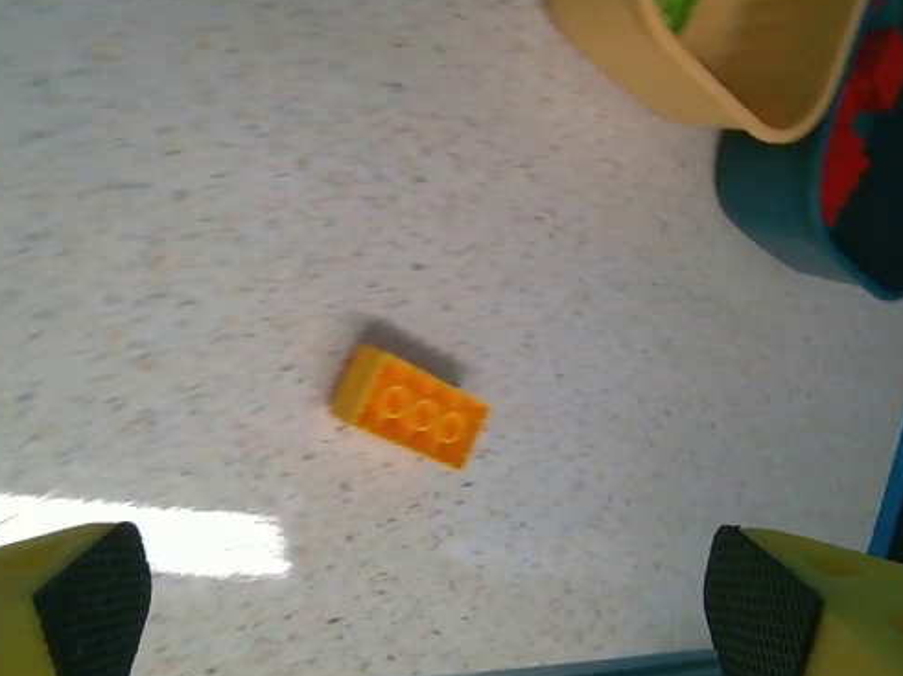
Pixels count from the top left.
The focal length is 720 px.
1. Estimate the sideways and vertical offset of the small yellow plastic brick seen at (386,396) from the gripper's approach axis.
left 1.6 cm / down 8.9 cm
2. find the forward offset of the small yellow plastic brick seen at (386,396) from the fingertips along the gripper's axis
16.5 cm
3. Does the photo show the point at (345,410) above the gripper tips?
yes
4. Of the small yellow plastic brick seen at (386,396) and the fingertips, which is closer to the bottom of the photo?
the fingertips
